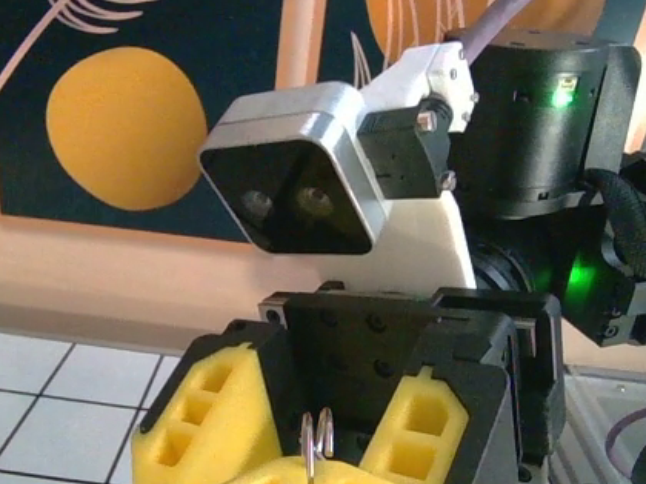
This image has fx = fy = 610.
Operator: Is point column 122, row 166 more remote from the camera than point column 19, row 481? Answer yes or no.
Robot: Yes.
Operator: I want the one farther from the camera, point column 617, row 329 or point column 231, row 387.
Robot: Point column 617, row 329.
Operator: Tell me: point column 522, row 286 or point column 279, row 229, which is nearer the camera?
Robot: Point column 279, row 229.
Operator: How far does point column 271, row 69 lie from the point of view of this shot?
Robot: About 0.635 m.
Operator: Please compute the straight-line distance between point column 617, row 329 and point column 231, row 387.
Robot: About 0.167 m.
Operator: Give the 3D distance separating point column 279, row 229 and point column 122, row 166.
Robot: About 0.556 m.
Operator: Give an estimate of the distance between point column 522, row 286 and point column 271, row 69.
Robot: About 0.465 m.
